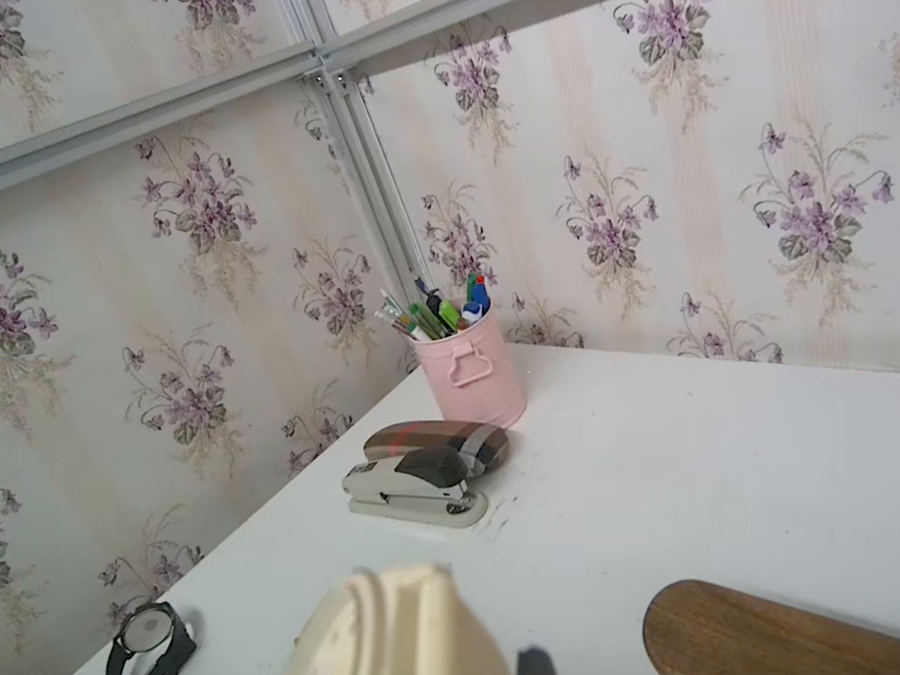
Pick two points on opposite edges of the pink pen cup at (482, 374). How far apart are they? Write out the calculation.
Physical size ≈ 8.5 cm
Edges: (433, 395), (512, 363)
Size in pixels = √((512 − 433)² + (395 − 363)²) = 85 px
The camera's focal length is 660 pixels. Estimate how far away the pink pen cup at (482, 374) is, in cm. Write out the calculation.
Depth = focal length × physical size / size in pixels = 660 × 8.5 / 85 = 66.0 cm
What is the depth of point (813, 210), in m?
0.581
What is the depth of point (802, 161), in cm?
56.9
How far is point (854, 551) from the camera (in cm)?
42.9
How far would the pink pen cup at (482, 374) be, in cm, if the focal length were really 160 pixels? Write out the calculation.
Depth = focal length × physical size / size in pixels = 160 × 8.5 / 85 = 16.0 cm
